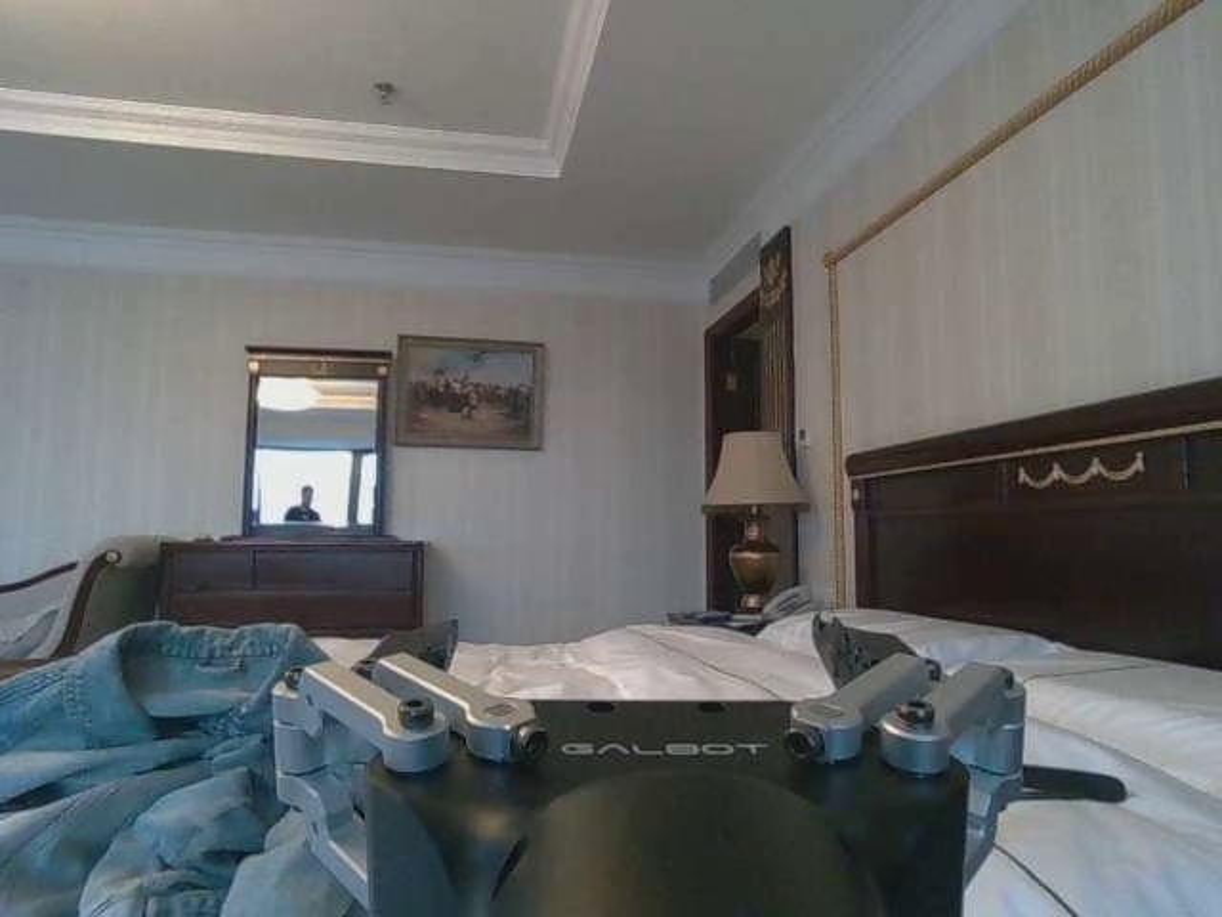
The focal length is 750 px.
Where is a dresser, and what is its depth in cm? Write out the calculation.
Pixel: (354, 587)
Edges: (161, 587), (422, 587)
Size in the image = 422 - 161 = 261 px
Real size: about 115.5 cm
Distance from the camera = focal length * real size / size in the image = 750 * 115.5 / 261 = 331.9 cm
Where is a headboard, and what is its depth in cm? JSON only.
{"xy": [1066, 526], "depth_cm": 169.1}
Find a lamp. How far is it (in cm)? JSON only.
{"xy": [753, 478], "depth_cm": 290.8}
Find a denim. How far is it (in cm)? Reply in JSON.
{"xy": [142, 810], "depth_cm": 62.5}
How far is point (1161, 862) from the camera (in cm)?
53.9
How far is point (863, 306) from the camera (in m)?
2.67
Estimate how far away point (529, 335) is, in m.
4.25
